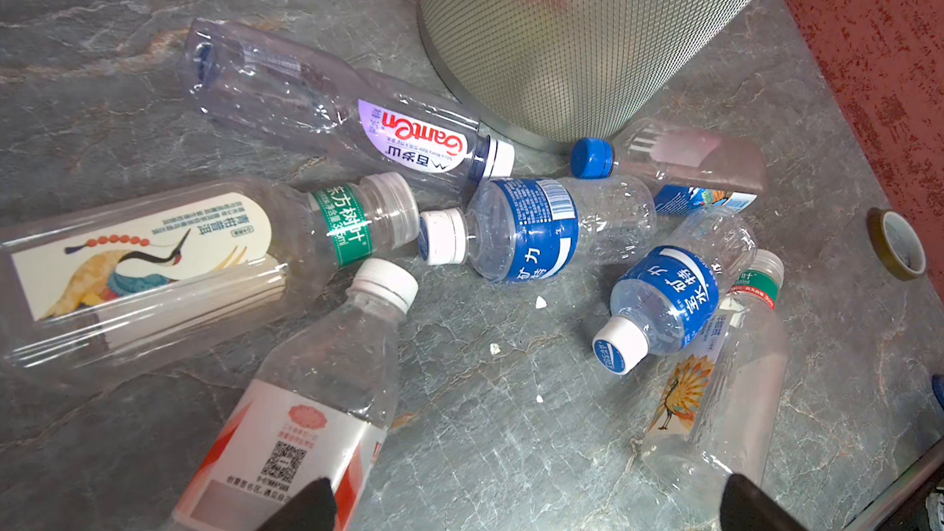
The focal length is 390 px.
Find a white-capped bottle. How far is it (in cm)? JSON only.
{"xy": [110, 291], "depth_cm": 14.7}
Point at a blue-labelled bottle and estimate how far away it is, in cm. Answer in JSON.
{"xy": [529, 225], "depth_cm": 23.0}
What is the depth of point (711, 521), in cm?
28.5
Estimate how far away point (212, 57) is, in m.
0.202
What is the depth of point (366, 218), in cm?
20.8
